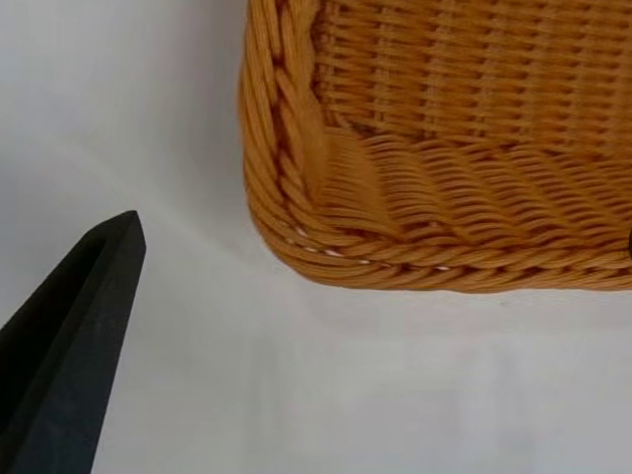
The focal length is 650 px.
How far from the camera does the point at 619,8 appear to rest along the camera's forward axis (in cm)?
27.9

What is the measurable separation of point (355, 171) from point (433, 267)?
0.177 feet

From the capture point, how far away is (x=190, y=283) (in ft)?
0.871

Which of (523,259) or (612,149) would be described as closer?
(523,259)

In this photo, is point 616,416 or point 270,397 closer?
point 270,397

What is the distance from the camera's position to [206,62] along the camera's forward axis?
0.824 feet

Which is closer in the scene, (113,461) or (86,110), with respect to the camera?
(86,110)

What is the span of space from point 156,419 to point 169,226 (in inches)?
3.22

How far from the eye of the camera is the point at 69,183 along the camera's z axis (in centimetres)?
24.5

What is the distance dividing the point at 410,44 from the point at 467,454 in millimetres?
202

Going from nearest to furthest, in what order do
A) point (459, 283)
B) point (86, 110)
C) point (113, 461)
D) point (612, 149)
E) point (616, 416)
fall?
point (459, 283) < point (86, 110) < point (113, 461) < point (612, 149) < point (616, 416)

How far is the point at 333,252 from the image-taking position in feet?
0.600

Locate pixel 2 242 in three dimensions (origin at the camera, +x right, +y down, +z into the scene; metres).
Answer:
(-0.114, 0.002, 0.242)

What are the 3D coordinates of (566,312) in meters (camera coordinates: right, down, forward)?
(0.128, 0.039, 0.324)

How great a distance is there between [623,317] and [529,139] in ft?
0.412

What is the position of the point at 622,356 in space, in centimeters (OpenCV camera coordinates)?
(16.7, 6.5, 34.1)

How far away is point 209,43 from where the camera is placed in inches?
9.85

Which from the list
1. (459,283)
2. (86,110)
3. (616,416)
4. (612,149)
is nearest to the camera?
(459,283)

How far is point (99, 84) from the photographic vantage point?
242 millimetres

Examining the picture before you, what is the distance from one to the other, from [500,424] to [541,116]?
0.156 metres

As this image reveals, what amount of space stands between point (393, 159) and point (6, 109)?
0.139 metres

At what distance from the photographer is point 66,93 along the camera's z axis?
0.239 metres

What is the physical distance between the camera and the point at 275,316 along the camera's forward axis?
27.9cm
